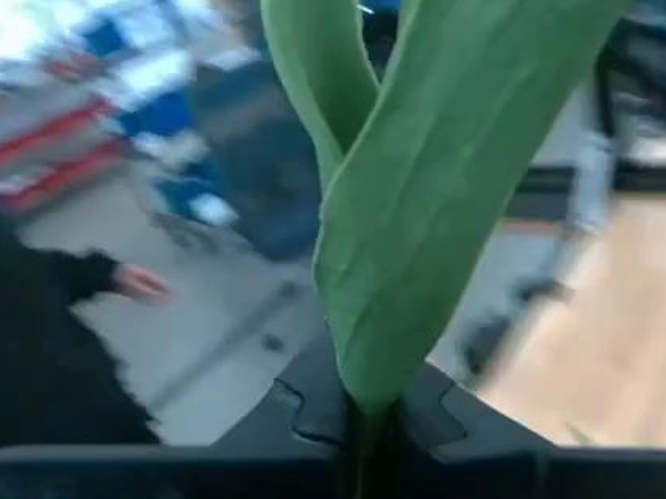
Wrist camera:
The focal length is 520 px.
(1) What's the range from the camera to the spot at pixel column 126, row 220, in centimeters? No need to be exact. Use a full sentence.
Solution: The depth of the spot at pixel column 126, row 220 is 440 cm.
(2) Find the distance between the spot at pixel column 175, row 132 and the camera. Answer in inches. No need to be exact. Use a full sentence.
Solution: Measured from the camera, the spot at pixel column 175, row 132 is 115 in away.
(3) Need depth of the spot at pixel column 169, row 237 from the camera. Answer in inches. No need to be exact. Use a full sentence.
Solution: The depth of the spot at pixel column 169, row 237 is 147 in.
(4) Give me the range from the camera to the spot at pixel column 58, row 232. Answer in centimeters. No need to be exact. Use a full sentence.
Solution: The distance from the camera to the spot at pixel column 58, row 232 is 470 cm.
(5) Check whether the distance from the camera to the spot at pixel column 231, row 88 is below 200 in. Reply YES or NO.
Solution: YES
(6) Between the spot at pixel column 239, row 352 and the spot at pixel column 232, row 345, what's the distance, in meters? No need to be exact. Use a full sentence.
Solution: As the crow flies, the spot at pixel column 239, row 352 to the spot at pixel column 232, row 345 is 0.07 m.
